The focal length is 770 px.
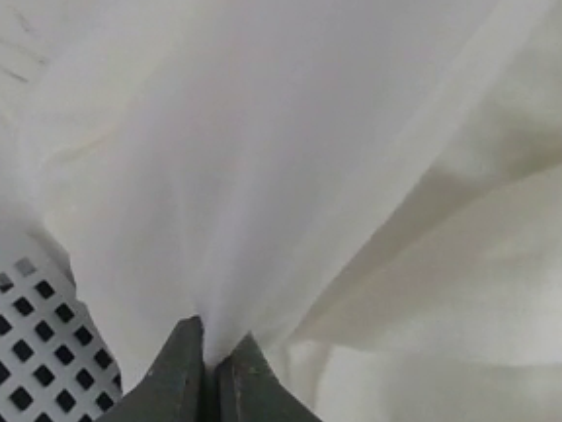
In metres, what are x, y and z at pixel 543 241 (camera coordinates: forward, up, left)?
(0.168, -0.007, -0.056)

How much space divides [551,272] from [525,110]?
3.8 centimetres

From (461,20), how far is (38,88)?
0.452 feet

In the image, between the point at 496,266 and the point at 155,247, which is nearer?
the point at 496,266

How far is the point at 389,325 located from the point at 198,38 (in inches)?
3.49

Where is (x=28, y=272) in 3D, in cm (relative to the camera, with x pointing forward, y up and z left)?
(25.6, -2.1, 8.7)

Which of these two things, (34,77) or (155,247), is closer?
(155,247)

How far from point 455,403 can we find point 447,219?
53 millimetres

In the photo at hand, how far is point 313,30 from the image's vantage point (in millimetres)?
180

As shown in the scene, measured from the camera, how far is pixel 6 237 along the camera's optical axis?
26.4 cm

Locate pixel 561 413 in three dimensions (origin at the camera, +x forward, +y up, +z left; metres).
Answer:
(0.191, -0.050, -0.068)

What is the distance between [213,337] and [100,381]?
0.137 metres

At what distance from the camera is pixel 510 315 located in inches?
6.64

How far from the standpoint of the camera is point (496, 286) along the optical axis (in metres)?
0.171

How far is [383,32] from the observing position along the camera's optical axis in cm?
17.5

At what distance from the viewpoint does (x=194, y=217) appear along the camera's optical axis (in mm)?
197

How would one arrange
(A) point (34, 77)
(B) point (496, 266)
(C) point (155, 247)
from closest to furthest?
1. (B) point (496, 266)
2. (C) point (155, 247)
3. (A) point (34, 77)

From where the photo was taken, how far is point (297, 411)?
3.78 inches

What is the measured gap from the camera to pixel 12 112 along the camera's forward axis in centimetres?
25.6

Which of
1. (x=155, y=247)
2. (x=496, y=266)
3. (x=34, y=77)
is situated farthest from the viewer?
(x=34, y=77)

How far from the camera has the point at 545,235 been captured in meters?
0.168

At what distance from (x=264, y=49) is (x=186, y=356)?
0.094 metres
